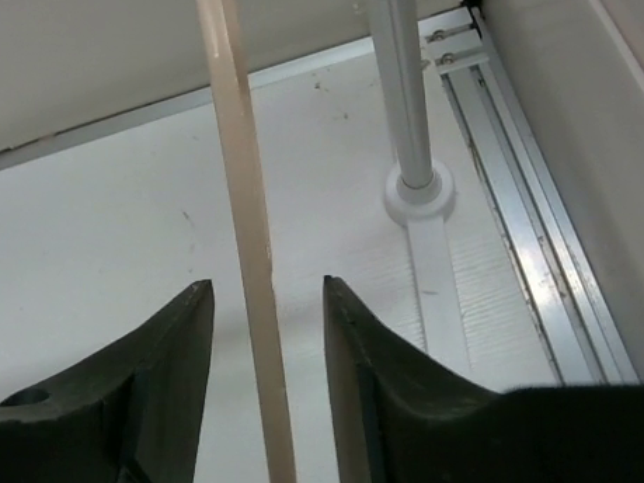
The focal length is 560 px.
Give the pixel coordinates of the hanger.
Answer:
(236,157)

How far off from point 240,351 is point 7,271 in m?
0.26

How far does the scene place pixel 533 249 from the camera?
45.9 centimetres

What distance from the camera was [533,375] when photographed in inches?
16.46

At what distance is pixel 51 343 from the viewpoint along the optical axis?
0.49 m

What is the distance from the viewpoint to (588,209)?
43.8cm

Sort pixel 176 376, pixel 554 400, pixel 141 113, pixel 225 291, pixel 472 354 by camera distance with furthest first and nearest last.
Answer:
pixel 141 113 > pixel 225 291 > pixel 472 354 > pixel 176 376 > pixel 554 400

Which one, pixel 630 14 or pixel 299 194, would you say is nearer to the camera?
pixel 630 14

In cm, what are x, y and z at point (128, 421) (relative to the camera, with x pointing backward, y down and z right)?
(-7.2, 2.4, -2.5)

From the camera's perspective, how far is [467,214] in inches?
18.25

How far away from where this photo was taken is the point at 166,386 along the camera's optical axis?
92 mm

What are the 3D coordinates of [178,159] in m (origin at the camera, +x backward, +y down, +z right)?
(-0.536, -0.081, -0.141)

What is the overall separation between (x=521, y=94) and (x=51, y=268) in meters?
0.47

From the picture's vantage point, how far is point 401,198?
0.45m

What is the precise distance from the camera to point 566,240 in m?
0.46

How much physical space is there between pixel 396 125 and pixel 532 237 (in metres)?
0.18

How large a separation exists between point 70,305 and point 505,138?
16.78 inches

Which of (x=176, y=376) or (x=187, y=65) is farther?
(x=187, y=65)
